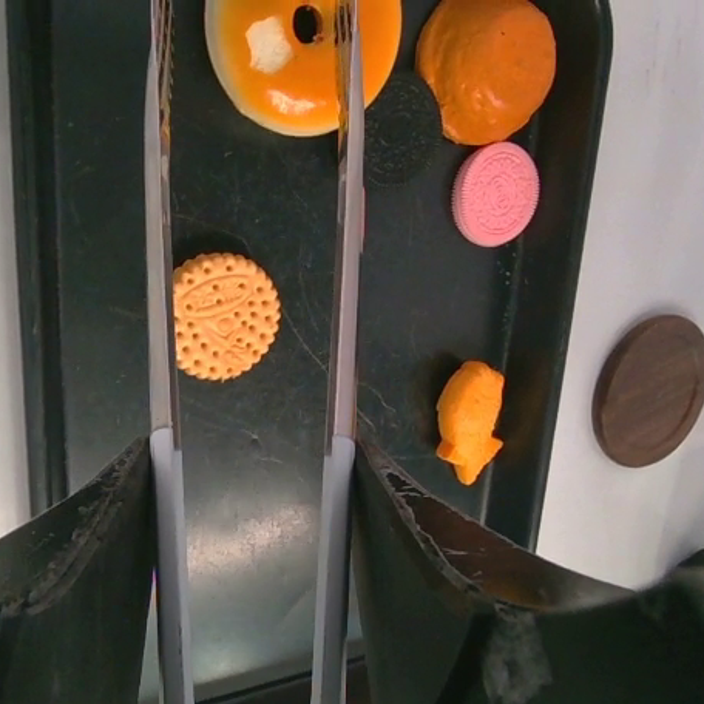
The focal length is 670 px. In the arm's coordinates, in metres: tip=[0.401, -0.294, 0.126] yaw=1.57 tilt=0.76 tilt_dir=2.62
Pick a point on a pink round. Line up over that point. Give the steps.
Pink round: at (496, 186)
Spot straight below the gripper: (126, 356)
Gap right in the picture ≈ 0.164 m
Gap up in the picture ≈ 0.063 m
Picture right, in the arm's axes = (cos(yaw), sin(yaw)) = (cos(1.57), sin(1.57)) = (0.001, 1.000)
Picture up, in the arm's axes = (-sin(yaw), cos(yaw)) = (-1.000, 0.001)
Move = gap right × picture right + gap up × picture up = 0.164 × (0.001, 1.000) + 0.063 × (-1.000, 0.001) = (-0.063, 0.164) m
New position = tip + move = (0.401, -0.294) + (-0.063, 0.164) = (0.338, -0.130) m
Distance to move = √((-0.063)² + 0.164²) = 0.176 m
Lined up to begin with (within 0.02 m)? 0.176 ≥ 0.02, so no
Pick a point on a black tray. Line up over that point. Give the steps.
Black tray: at (463, 301)
Spot straight below the gripper: (126, 356)
Gap right in the picture ≈ 0.158 m
Gap up in the picture ≈ 0.011 m
Picture right, in the arm's axes = (cos(yaw), sin(yaw)) = (cos(1.57), sin(1.57)) = (0.001, 1.000)
Picture up, in the arm's axes = (-sin(yaw), cos(yaw)) = (-1.000, 0.001)
Move = gap right × picture right + gap up × picture up = 0.158 × (0.001, 1.000) + 0.011 × (-1.000, 0.001) = (-0.011, 0.158) m
New position = tip + move = (0.401, -0.294) + (-0.011, 0.158) = (0.390, -0.136) m
Distance to move = √((-0.011)² + 0.158²) = 0.158 m
Lined up to begin with (within 0.02 m)? 0.158 ≥ 0.02, so no
